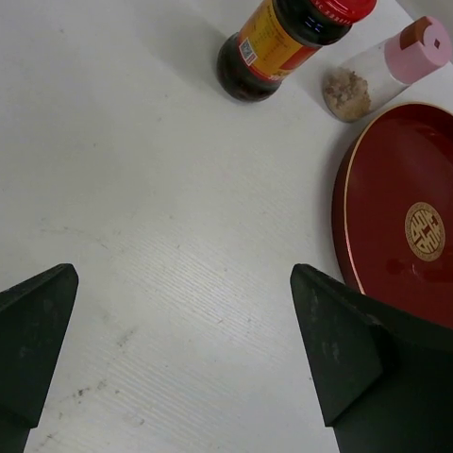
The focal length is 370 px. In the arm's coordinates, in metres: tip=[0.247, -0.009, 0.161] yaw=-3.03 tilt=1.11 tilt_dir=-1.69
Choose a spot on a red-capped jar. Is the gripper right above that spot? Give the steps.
Red-capped jar: at (283, 33)
Going straight down, the gripper lands at: (107, 285)
Offset right in the picture ≈ 0.102 m
Offset up in the picture ≈ 0.180 m
Picture right, in the arm's axes = (cos(yaw), sin(yaw)) = (cos(-3.03), sin(-3.03)) = (-0.994, -0.111)
Picture up, in the arm's axes = (-sin(yaw), cos(yaw)) = (0.111, -0.994)
Move = offset right · picture right + offset up · picture up = 0.102 · (-0.994, -0.111) + 0.180 · (0.111, -0.994) = (-0.081, -0.190) m
Goal = tip + move = (0.247, -0.009) + (-0.081, -0.190) = (0.166, -0.199) m
Length of the move = √((-0.081)² + (-0.190)²) = 0.207 m
Lined up (within 0.02 m)? 0.207 ≥ 0.02, so no
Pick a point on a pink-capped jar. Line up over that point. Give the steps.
Pink-capped jar: at (363, 84)
Going straight down, the gripper lands at: (107, 285)
Offset right in the picture ≈ 0.234 m
Offset up in the picture ≈ 0.197 m
Picture right, in the arm's axes = (cos(yaw), sin(yaw)) = (cos(-3.03), sin(-3.03)) = (-0.994, -0.111)
Picture up, in the arm's axes = (-sin(yaw), cos(yaw)) = (0.111, -0.994)
Move = offset right · picture right + offset up · picture up = 0.234 · (-0.994, -0.111) + 0.197 · (0.111, -0.994) = (-0.211, -0.222) m
Goal = tip + move = (0.247, -0.009) + (-0.211, -0.222) = (0.036, -0.231) m
Length of the move = √((-0.211)² + (-0.222)²) = 0.306 m
Lined up already (within 0.02 m)? 0.306 ≥ 0.02, so no
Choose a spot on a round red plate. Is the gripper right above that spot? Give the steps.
Round red plate: at (418, 195)
Going straight down, the gripper lands at: (107, 285)
Offset right in the picture ≈ 0.362 m
Offset up in the picture ≈ 0.107 m
Picture right, in the arm's axes = (cos(yaw), sin(yaw)) = (cos(-3.03), sin(-3.03)) = (-0.994, -0.111)
Picture up, in the arm's axes = (-sin(yaw), cos(yaw)) = (0.111, -0.994)
Move = offset right · picture right + offset up · picture up = 0.362 · (-0.994, -0.111) + 0.107 · (0.111, -0.994) = (-0.348, -0.147) m
Goal = tip + move = (0.247, -0.009) + (-0.348, -0.147) = (-0.101, -0.156) m
Length of the move = √((-0.348)² + (-0.147)²) = 0.378 m
Lined up (within 0.02 m)? 0.378 ≥ 0.02, so no
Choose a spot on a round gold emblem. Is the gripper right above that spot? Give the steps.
Round gold emblem: at (424, 226)
Going straight down, the gripper lands at: (107, 285)
Offset right in the picture ≈ 0.367 m
Offset up in the picture ≈ 0.070 m
Picture right, in the arm's axes = (cos(yaw), sin(yaw)) = (cos(-3.03), sin(-3.03)) = (-0.994, -0.111)
Picture up, in the arm's axes = (-sin(yaw), cos(yaw)) = (0.111, -0.994)
Move = offset right · picture right + offset up · picture up = 0.367 · (-0.994, -0.111) + 0.070 · (0.111, -0.994) = (-0.357, -0.110) m
Goal = tip + move = (0.247, -0.009) + (-0.357, -0.110) = (-0.110, -0.119) m
Length of the move = √((-0.357)² + (-0.110)²) = 0.374 m
Lined up (within 0.02 m)? 0.374 ≥ 0.02, so no
